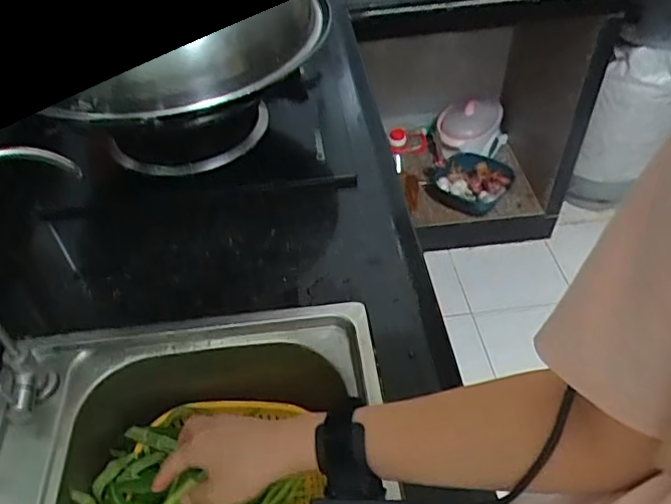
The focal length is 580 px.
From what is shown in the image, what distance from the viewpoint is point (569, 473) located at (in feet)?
1.193

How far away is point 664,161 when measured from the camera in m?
0.249

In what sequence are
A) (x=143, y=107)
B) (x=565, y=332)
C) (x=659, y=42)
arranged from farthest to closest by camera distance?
(x=659, y=42)
(x=143, y=107)
(x=565, y=332)

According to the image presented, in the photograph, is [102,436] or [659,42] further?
[659,42]

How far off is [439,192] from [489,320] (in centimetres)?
37.3

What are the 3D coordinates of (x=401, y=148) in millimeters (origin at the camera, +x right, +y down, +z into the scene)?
(174, -275, 1535)

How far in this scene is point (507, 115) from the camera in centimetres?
174.8

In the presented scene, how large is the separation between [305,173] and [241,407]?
480mm

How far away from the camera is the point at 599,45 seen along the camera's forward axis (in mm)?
1223

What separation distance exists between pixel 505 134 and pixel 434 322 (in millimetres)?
1222

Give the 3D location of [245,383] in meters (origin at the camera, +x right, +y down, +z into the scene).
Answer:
(-0.111, 0.160, 0.699)

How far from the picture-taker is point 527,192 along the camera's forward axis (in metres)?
1.653

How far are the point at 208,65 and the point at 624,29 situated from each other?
3.194ft

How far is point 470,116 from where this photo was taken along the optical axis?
1690 millimetres

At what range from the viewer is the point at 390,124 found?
5.329ft

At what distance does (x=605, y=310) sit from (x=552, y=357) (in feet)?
0.161

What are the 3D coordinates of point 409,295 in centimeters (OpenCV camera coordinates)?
(8.5, 5.0, 67.0)

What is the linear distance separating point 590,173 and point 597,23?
1.626 ft

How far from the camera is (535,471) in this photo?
365mm

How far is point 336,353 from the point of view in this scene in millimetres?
613

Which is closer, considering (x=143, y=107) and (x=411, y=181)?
(x=143, y=107)

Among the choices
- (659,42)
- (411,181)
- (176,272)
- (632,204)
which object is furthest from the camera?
(411,181)

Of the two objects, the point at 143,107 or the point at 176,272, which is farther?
the point at 176,272
